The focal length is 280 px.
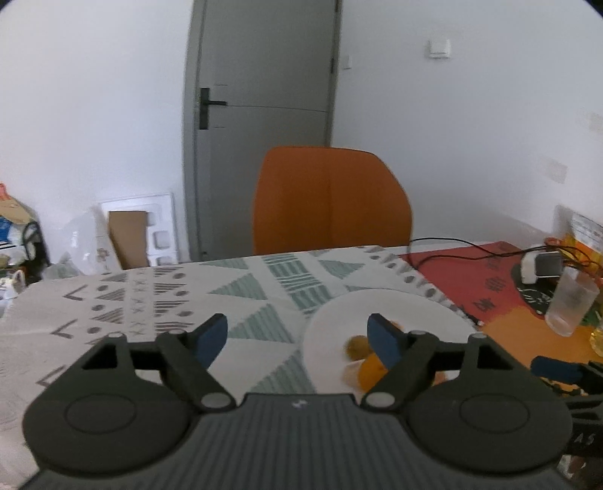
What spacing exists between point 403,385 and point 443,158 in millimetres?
1050

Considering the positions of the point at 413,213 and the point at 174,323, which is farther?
the point at 413,213

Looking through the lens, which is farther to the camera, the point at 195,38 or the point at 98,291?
the point at 195,38

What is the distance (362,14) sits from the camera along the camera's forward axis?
1104 millimetres

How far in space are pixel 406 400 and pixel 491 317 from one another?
41.4 centimetres

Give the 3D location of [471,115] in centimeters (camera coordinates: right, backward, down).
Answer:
(58.2, -73.5, -46.4)

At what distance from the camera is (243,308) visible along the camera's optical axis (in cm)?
34.2

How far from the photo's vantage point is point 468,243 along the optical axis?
0.628 meters

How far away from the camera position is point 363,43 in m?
1.176

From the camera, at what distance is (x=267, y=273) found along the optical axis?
0.424 m

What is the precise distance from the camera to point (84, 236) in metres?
1.165

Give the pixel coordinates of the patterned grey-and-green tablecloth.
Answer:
(241, 287)

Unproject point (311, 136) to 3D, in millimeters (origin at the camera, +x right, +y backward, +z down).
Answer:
(74, -1604, -705)

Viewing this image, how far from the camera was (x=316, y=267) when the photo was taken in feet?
1.485

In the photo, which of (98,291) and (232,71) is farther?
(232,71)

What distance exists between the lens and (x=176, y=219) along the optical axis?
152.4 cm

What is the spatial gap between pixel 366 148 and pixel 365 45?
0.592 metres

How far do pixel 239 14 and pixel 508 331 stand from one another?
1767 millimetres
